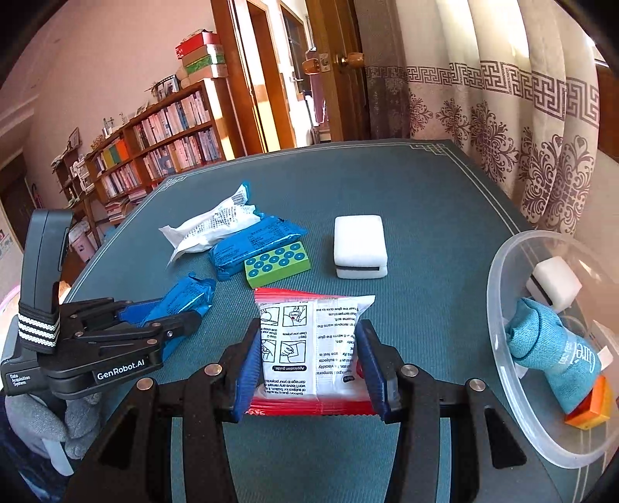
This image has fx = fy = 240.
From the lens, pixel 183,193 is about 45.3 cm away.
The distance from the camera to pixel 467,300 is 16.7 cm.
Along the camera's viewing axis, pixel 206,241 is 26.2 cm out.
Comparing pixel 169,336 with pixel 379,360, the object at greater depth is pixel 169,336.
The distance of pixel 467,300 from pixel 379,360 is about 13.7 cm.
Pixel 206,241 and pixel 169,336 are 14.0 cm apart.
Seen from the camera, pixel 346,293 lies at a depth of 19.8 cm.
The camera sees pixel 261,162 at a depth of 47.5 cm.
